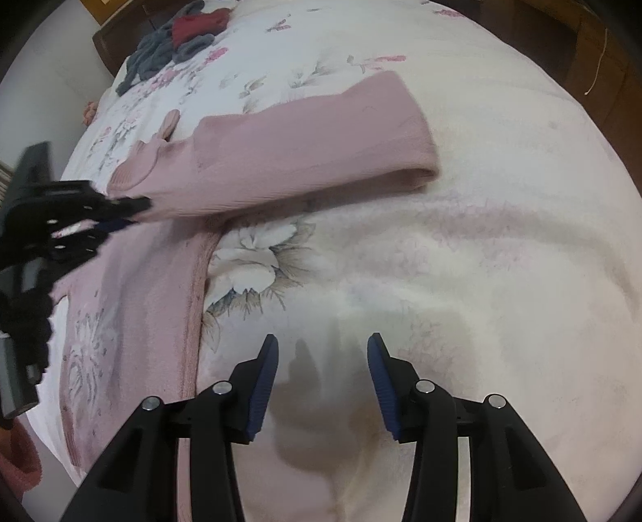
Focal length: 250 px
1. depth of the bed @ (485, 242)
14.2 cm.
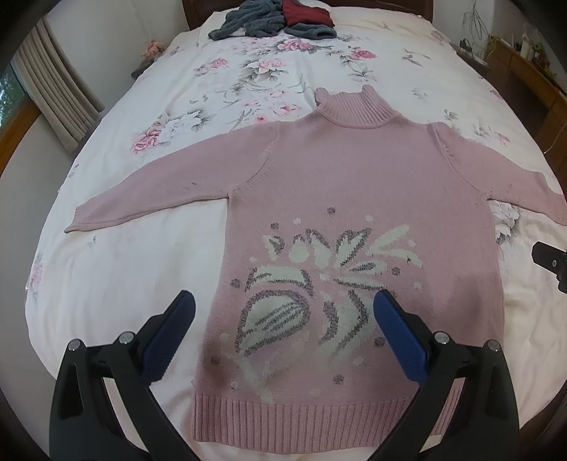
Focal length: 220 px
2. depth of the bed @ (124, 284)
28.8 cm.
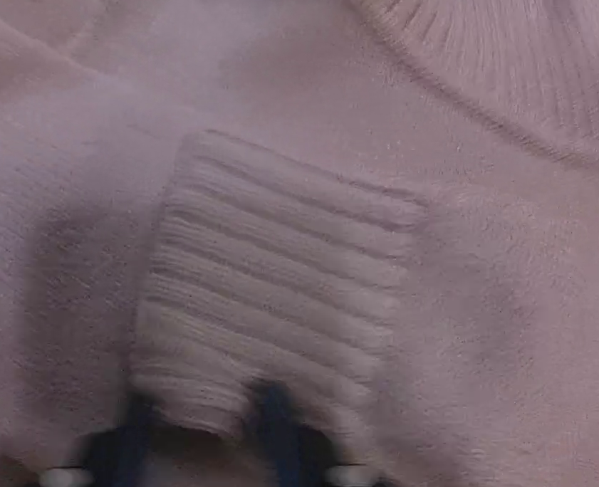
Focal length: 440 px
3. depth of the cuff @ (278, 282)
12.5 cm.
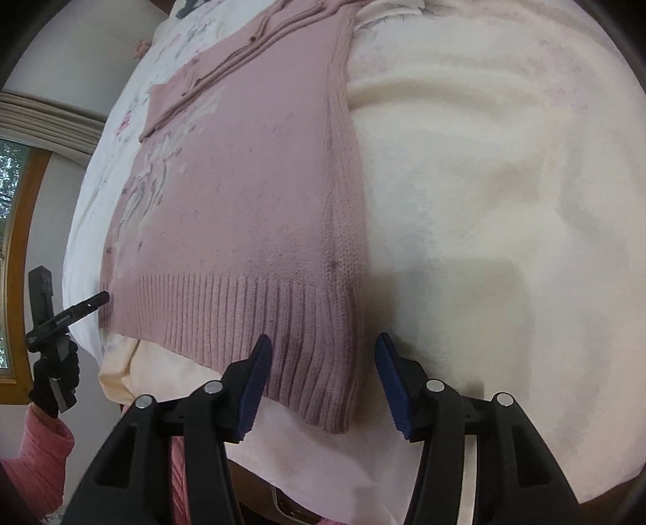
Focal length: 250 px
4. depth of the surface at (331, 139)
12.8 cm.
